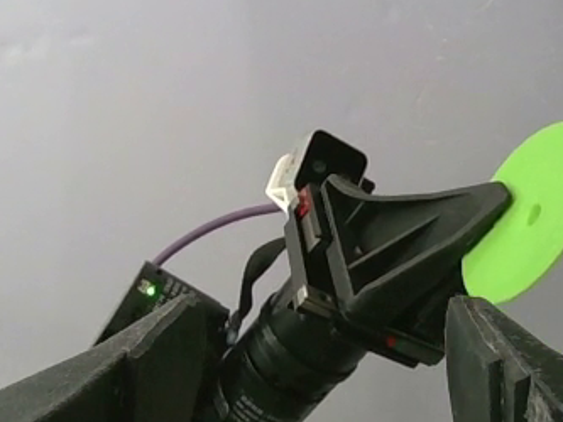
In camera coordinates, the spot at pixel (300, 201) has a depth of 35.2 centimeters.
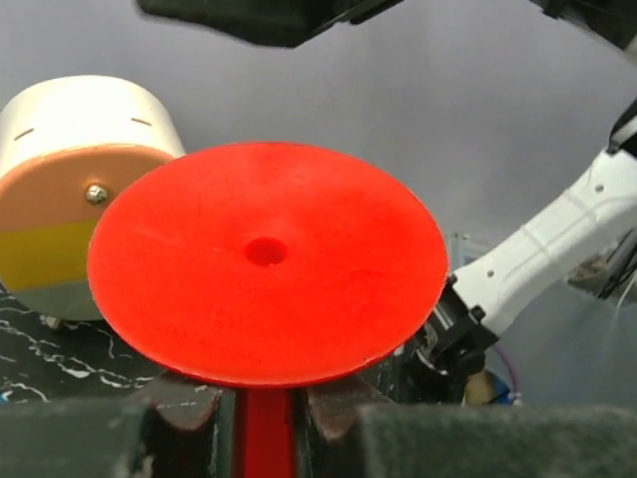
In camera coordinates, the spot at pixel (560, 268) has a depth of 48.1 centimeters.
